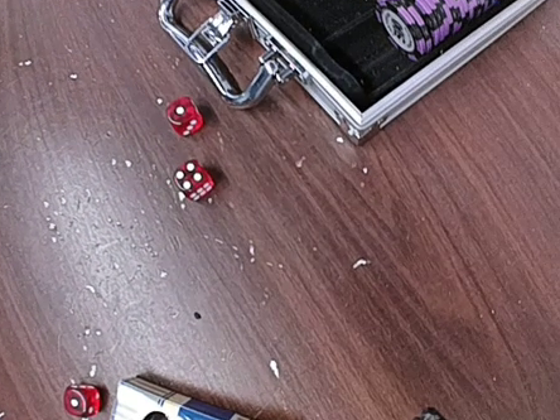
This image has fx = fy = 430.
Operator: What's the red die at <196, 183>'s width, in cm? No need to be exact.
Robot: My estimate is 2 centimeters.
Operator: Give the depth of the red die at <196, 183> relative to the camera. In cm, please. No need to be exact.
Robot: The camera is 22 centimeters from the red die at <196, 183>.
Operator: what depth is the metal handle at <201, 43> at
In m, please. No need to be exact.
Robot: Around 0.23 meters.
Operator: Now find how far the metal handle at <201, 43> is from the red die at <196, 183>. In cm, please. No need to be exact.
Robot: Roughly 8 centimeters in a straight line.
